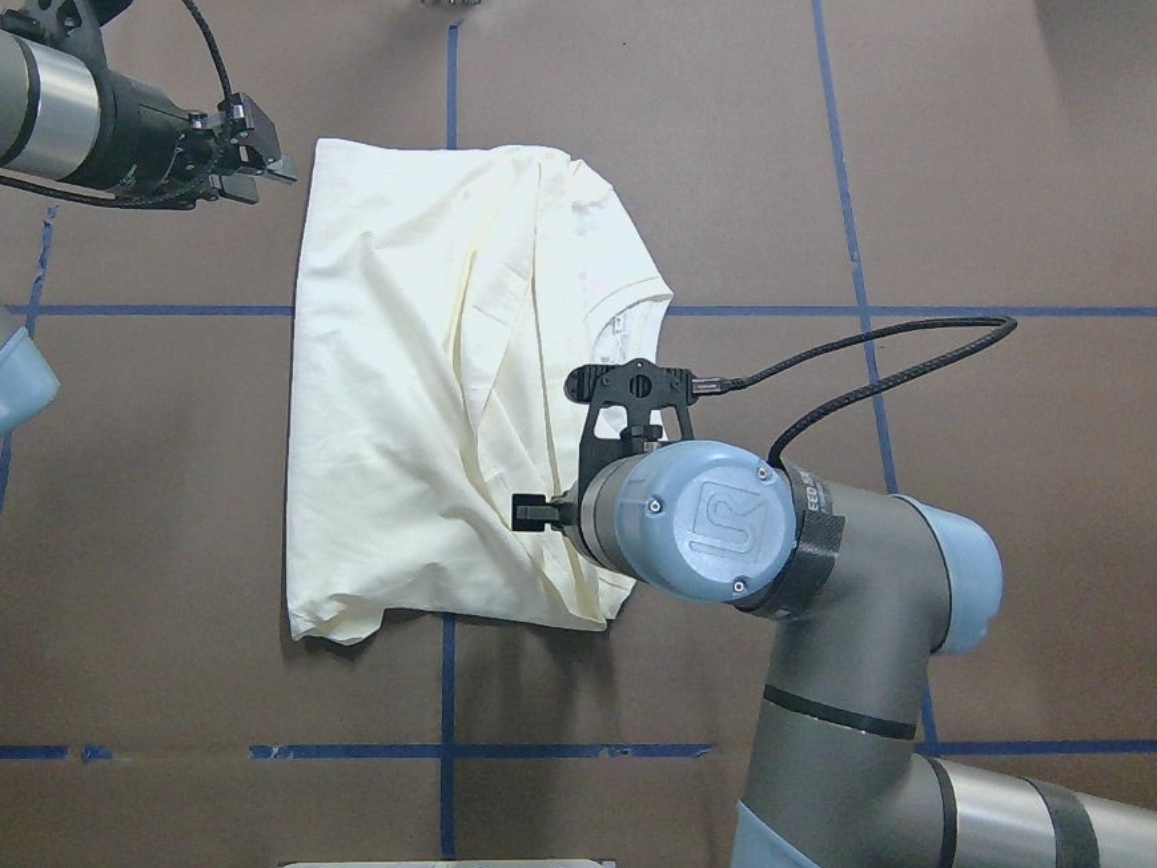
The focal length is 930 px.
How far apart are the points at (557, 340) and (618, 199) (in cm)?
17.4
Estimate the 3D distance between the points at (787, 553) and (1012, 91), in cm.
81.4
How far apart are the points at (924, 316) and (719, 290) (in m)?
0.20
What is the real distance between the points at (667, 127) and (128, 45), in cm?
58.0
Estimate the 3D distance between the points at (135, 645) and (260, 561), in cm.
12.3
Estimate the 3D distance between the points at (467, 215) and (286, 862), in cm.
59.0
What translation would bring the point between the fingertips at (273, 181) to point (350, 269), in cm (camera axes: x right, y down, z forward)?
3.8, 4.1, 17.0
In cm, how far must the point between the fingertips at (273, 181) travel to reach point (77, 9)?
18.7
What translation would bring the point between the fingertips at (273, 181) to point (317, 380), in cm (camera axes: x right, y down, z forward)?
1.3, 14.9, 12.8
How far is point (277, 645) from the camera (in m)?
0.79
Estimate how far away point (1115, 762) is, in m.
0.76
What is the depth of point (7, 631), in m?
0.79
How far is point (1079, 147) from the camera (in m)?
0.98
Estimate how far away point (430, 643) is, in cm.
78.9
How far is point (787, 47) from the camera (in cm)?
102.1
